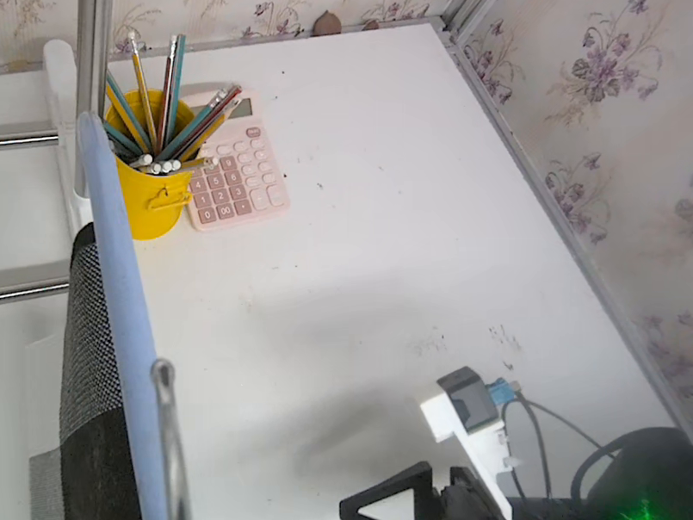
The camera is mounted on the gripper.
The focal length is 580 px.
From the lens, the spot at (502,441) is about 44 centimetres away.
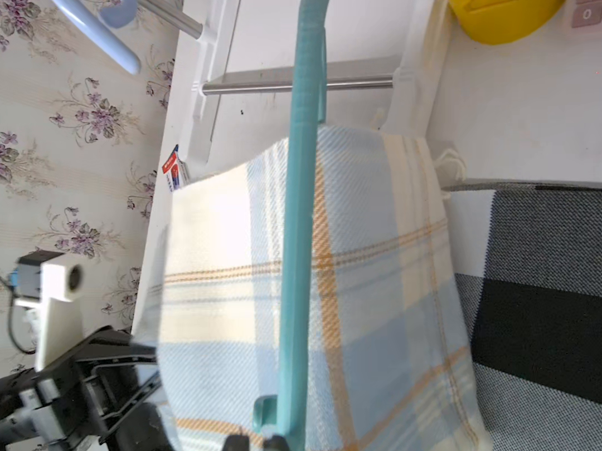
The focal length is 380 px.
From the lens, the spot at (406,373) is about 27 centimetres away.
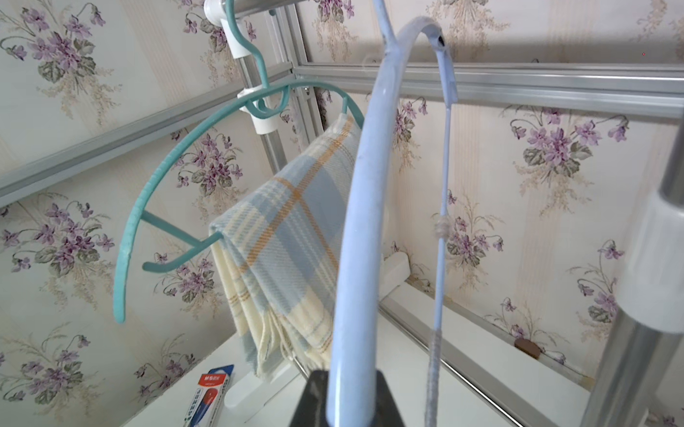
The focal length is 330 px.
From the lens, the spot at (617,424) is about 18 centimetres away.
